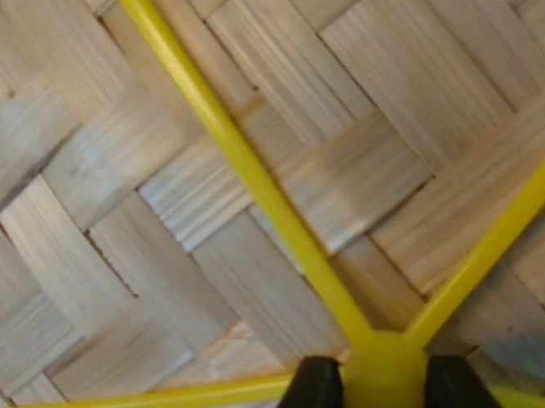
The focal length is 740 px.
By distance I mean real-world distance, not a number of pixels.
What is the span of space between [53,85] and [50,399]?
0.185 feet

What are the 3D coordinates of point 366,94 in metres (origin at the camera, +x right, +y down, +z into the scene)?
(0.015, -0.017, 0.116)

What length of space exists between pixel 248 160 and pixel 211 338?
3.2cm

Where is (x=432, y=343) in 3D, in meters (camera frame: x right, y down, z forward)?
(0.027, 0.023, 0.122)

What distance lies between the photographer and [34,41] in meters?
0.13

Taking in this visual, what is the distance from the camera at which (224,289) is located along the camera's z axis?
0.13 metres

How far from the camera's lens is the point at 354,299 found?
122 millimetres

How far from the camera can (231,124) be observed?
12.1 centimetres

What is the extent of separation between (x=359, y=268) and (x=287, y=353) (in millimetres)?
19

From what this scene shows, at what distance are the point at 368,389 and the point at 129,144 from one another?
0.06 m

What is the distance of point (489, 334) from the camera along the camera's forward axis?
0.399 ft

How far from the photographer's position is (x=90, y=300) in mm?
133

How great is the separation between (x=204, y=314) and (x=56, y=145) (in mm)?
37

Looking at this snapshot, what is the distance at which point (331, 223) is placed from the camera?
0.398 feet

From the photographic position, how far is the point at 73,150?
0.422 feet

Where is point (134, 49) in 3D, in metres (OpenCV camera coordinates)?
(-0.022, -0.024, 0.122)

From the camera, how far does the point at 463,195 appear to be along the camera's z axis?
11.7 cm
